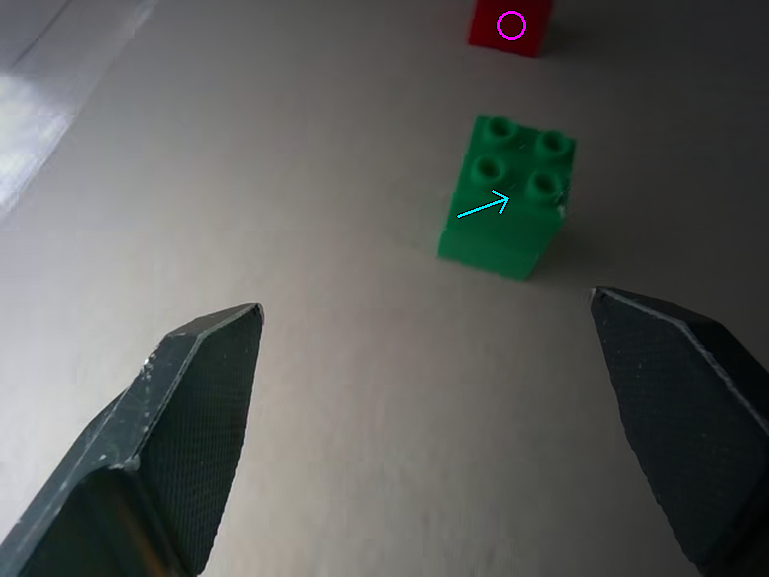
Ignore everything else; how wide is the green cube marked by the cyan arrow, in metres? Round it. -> 0.03 m.
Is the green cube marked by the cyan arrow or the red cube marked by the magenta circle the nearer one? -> The green cube.
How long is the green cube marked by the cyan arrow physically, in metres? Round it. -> 0.05 m.
